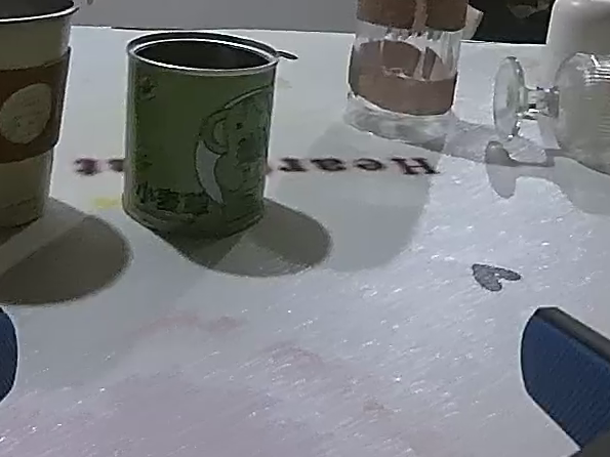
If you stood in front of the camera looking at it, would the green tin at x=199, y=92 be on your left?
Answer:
no
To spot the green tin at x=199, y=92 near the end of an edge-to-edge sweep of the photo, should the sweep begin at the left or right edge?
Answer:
right
